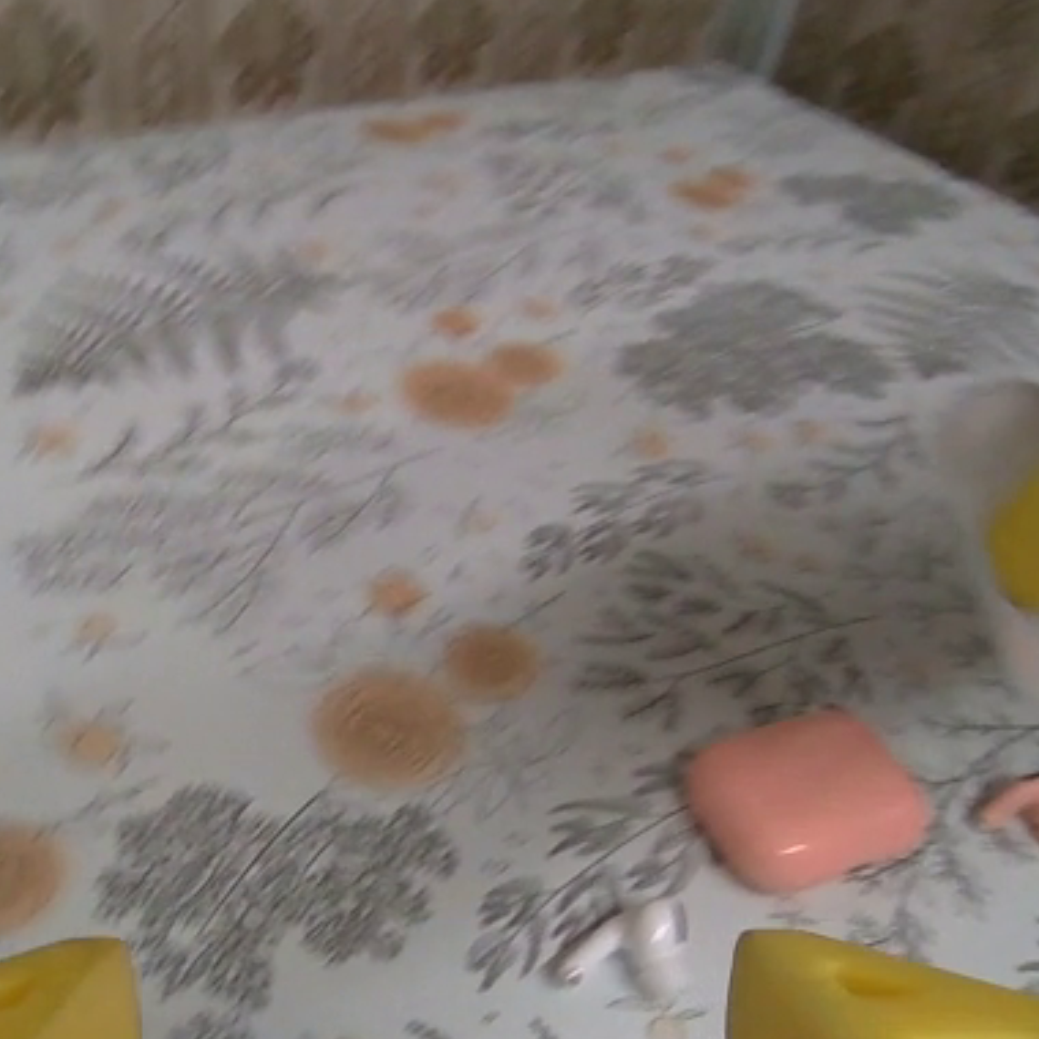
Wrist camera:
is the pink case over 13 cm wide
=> No
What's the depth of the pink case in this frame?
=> Around 27.2 cm
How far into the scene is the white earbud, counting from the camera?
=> Around 25.2 cm
